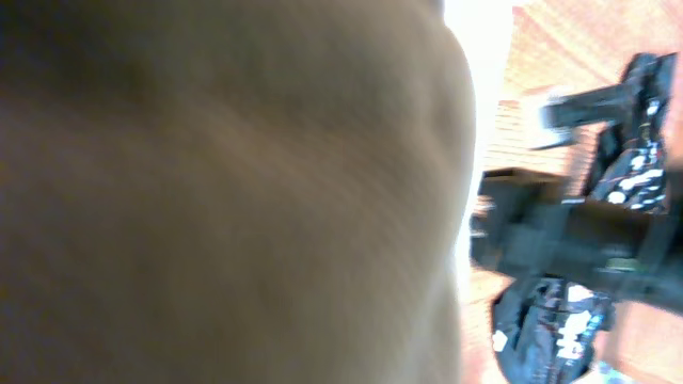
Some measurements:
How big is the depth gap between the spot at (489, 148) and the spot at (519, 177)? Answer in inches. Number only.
7.3
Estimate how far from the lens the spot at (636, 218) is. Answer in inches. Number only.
8.3
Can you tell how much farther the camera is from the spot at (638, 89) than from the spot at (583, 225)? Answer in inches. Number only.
14.4
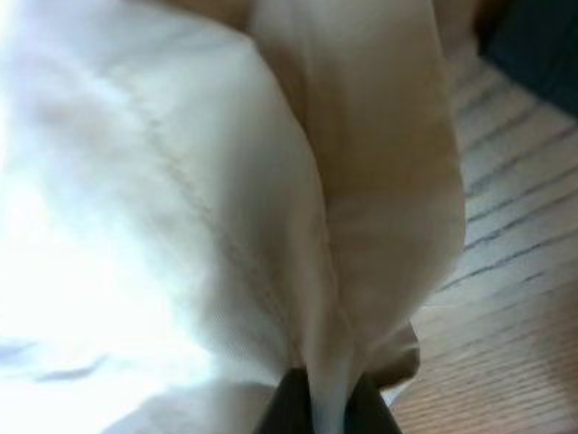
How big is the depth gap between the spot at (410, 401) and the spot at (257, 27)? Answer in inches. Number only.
2.5
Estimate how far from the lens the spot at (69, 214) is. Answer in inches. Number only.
6.4
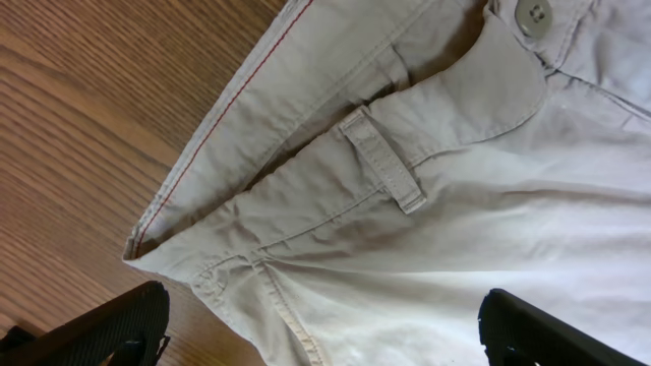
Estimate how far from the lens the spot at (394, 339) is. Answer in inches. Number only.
8.1
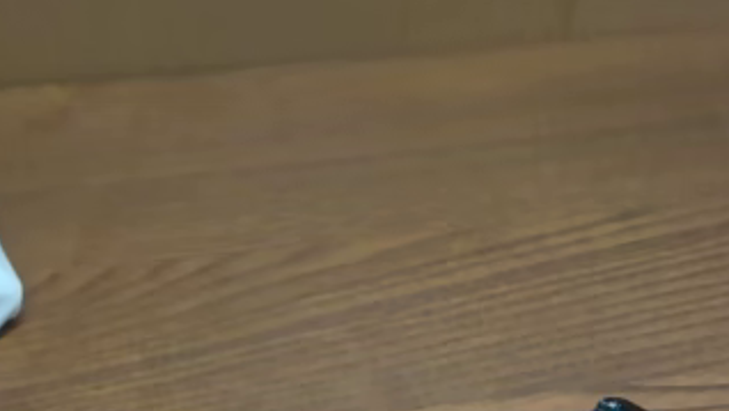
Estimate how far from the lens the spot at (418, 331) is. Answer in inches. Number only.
14.2
